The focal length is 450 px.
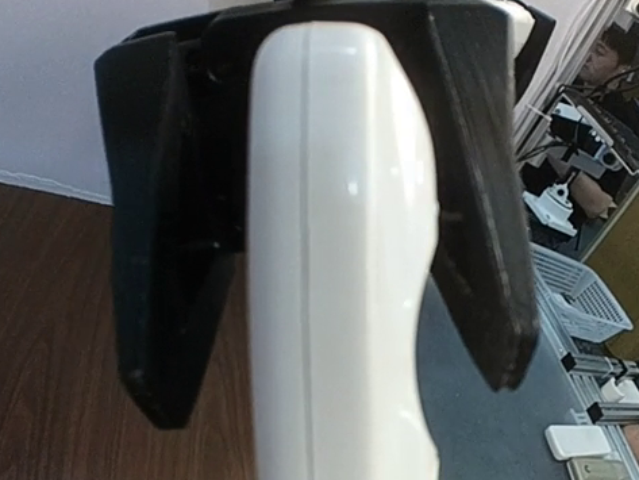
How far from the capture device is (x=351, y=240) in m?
0.04

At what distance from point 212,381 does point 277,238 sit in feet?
1.48

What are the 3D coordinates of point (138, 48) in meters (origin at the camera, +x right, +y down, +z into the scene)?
(-0.039, -0.042, 0.088)

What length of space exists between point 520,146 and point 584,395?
44.2cm

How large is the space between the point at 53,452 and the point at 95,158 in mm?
440

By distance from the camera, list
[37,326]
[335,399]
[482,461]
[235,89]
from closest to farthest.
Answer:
1. [335,399]
2. [235,89]
3. [37,326]
4. [482,461]

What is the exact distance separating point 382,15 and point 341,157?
57 mm

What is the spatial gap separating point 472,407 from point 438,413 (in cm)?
6.2

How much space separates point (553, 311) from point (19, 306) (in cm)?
92.9

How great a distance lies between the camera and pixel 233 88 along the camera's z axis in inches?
3.99

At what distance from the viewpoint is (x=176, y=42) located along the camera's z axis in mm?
89

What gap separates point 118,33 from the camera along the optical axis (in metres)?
0.53

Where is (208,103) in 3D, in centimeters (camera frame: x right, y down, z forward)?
(-2.6, -3.2, 10.2)

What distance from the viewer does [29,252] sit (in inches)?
19.23

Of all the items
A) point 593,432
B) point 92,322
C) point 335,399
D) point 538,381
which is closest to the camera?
point 335,399

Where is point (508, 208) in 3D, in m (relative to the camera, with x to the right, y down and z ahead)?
(0.027, -0.005, 0.062)

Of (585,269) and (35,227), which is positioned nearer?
(35,227)

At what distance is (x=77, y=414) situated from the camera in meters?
0.36

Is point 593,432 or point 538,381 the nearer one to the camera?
point 593,432

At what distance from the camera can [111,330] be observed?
0.45 metres

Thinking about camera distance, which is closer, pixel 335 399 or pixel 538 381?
pixel 335 399

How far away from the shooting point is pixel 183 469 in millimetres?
363

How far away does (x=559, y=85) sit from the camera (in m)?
0.62
